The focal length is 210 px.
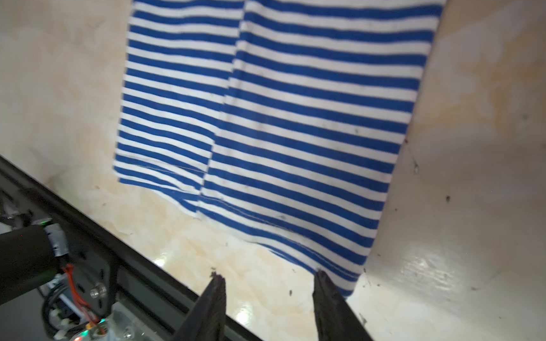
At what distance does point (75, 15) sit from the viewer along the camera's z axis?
19.5cm

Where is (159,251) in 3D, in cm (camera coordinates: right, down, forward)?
(-10.3, 6.9, 19.5)

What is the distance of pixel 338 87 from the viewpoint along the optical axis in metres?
0.115

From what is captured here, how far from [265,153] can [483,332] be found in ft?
0.454

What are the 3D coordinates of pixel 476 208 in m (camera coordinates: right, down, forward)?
(0.094, 0.016, 0.101)

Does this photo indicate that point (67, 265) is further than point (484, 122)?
Yes

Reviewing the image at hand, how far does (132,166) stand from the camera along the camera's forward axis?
189 mm

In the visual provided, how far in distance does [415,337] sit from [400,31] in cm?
14.9

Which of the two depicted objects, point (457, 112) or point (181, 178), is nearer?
point (457, 112)

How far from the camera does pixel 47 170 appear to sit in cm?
25.6

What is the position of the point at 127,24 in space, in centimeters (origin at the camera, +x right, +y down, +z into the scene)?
(-11.9, -11.2, 16.9)

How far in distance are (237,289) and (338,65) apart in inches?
6.27

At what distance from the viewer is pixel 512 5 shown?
0.086m

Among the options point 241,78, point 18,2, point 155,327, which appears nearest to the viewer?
point 241,78

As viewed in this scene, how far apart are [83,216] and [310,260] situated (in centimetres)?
25.7

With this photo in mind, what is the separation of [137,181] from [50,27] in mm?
185

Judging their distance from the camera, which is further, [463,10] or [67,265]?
[67,265]

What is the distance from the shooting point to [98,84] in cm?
19.5

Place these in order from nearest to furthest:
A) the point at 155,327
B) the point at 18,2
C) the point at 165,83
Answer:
1. the point at 165,83
2. the point at 155,327
3. the point at 18,2

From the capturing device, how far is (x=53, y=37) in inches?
8.40

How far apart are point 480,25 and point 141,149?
0.225m

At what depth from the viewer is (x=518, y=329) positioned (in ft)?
0.336

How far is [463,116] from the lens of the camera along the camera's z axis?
0.097 meters
